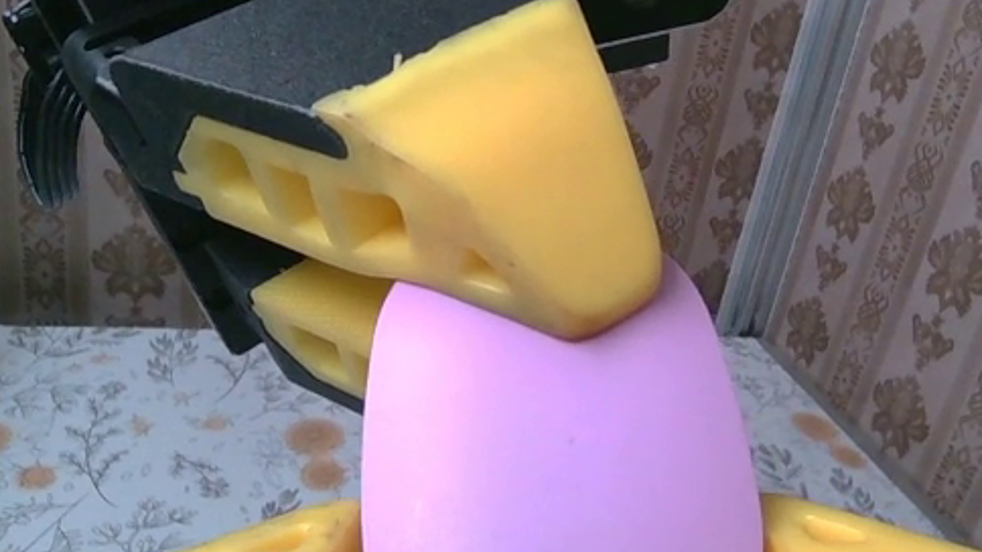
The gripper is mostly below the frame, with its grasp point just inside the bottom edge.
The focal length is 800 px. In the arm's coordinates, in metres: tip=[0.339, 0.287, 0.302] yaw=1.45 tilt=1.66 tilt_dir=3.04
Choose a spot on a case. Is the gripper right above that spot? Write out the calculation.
Case: pixel (560, 498)
Where the gripper would land: (555, 534)
Offset right in the image ≈ -0.003 m
Offset up in the image ≈ -0.014 m, after correcting for the viewing angle (in raw pixels, the point is above the landing spot)
Image right, in the arm's axes = (cos(yaw), sin(yaw)) = (cos(1.45), sin(1.45)) = (0.121, 0.993)
Image up, in the arm's axes = (-sin(yaw), cos(yaw)) = (-0.993, 0.121)
Move = offset right × image right + offset up × image up = -0.003 × (0.121, 0.993) + (-0.014) × (-0.993, 0.121) = (0.014, -0.005) m
Goal = tip + move = (0.339, 0.287) + (0.014, -0.005) = (0.353, 0.282) m
Length of the move = √(0.014² + (-0.005)²) = 0.015 m
Lined up (within 0.02 m)? 0.015 < 0.02, so yes
